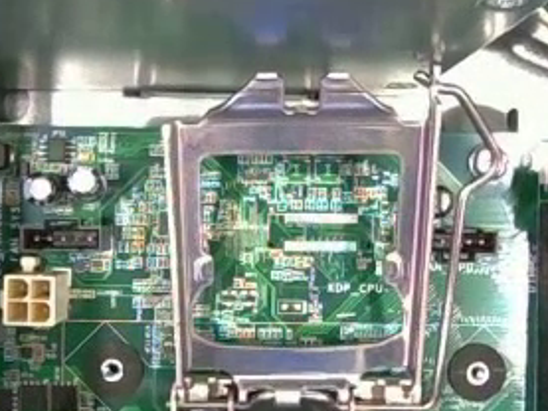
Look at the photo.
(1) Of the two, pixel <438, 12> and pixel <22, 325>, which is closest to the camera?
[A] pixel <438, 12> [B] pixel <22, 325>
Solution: A
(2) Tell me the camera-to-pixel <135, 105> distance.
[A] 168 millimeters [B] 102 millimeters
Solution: A
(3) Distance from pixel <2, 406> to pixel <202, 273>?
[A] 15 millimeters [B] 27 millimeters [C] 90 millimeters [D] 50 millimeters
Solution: D
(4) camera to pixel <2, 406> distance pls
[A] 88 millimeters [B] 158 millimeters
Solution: B
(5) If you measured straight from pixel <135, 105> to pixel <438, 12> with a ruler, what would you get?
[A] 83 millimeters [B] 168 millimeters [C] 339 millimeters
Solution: A
